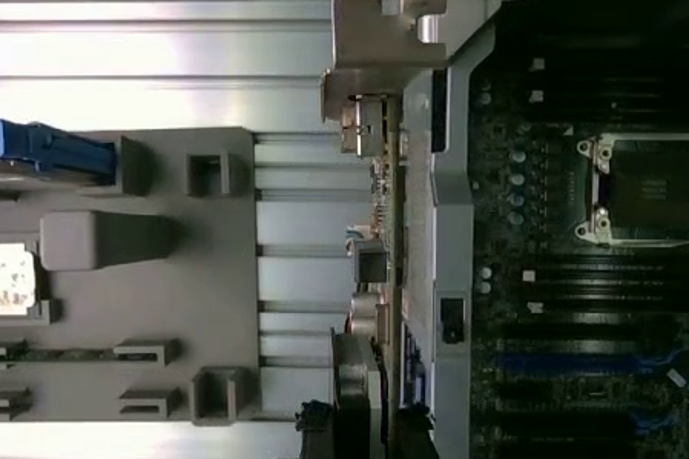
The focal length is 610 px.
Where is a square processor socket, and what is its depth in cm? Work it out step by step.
Position in the image: (654, 181)
Edge pixels: (648, 246), (650, 134)
Span in pixels = √((650 − 648)² + (246 − 134)²) = 112 px
True span ≈ 7.5 cm
Distance from the camera = focal length × true span ÷ span in pixels = 610 × 7.5 ÷ 112 = 40.8 cm
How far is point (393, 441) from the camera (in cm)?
14.4
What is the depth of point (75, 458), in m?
0.444
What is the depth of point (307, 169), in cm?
42.8
